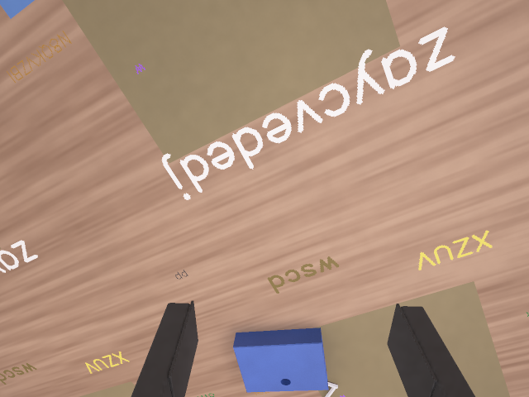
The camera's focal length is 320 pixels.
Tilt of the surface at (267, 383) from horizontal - 0 deg
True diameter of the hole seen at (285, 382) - 0.7cm
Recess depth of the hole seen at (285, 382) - 0.4cm
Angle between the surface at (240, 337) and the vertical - 0 deg
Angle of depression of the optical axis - 64 deg
